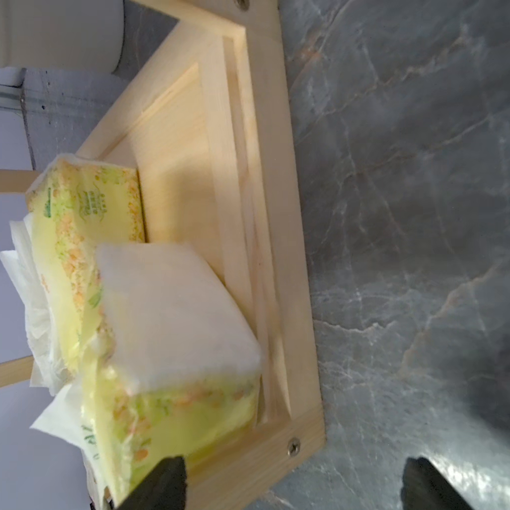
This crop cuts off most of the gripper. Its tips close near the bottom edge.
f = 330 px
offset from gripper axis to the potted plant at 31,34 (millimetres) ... left: 147 / up: 124
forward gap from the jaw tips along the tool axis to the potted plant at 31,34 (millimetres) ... 163
